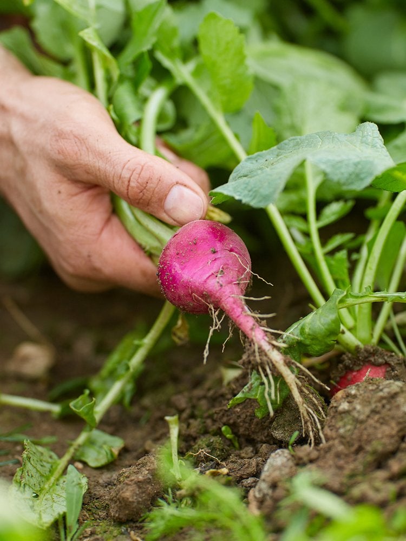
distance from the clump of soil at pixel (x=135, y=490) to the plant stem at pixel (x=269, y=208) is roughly 152mm
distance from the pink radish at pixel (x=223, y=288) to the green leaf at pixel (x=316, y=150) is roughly 70mm
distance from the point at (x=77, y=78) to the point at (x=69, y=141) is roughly 85mm
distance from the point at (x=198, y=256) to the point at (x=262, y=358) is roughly 53mm
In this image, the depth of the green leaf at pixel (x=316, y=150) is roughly 327mm.
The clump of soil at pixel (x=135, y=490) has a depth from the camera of 327mm.
